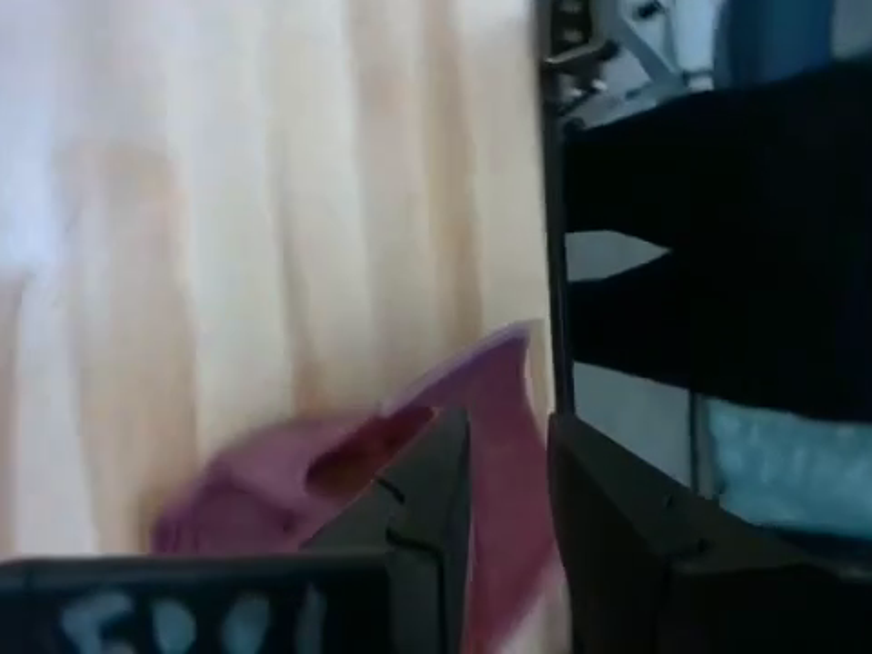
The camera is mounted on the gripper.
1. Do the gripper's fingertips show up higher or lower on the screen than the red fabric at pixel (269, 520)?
Higher
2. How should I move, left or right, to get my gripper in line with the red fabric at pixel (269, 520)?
Left
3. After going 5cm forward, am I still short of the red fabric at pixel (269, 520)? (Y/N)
Y
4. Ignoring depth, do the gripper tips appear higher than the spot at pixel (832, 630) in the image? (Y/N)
Y
